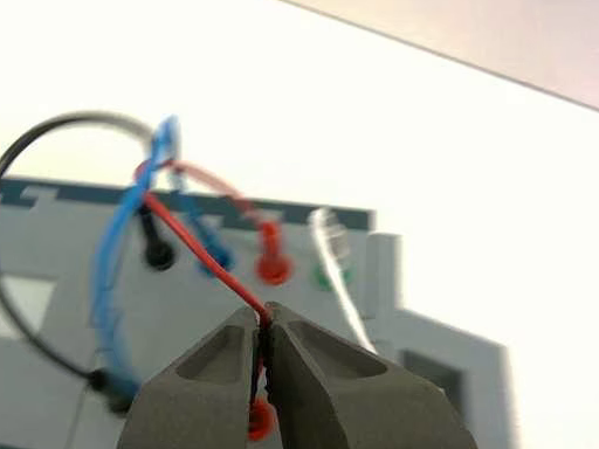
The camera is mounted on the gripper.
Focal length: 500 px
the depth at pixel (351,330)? It's roughly 0.183 m from the lens.
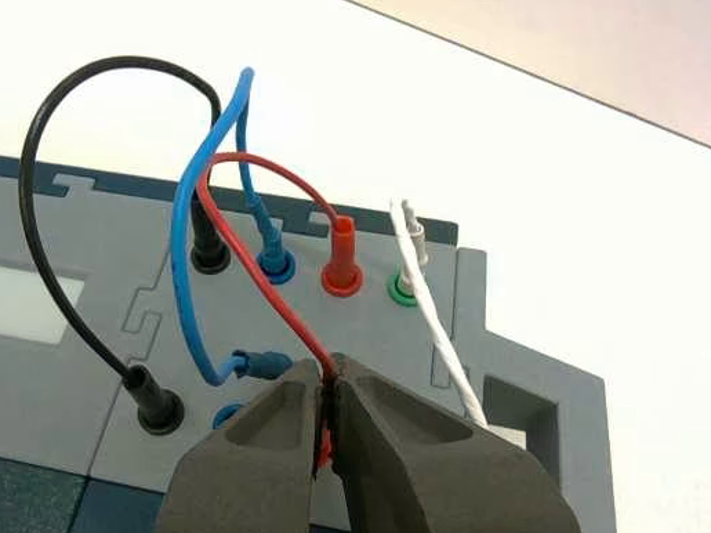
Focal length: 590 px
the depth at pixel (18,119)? It's roughly 0.340 m from the lens.
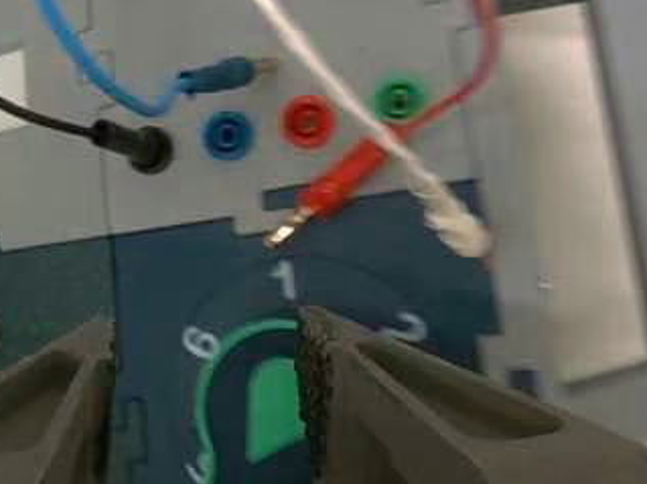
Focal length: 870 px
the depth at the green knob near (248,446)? It's roughly 0.201 m from the lens.
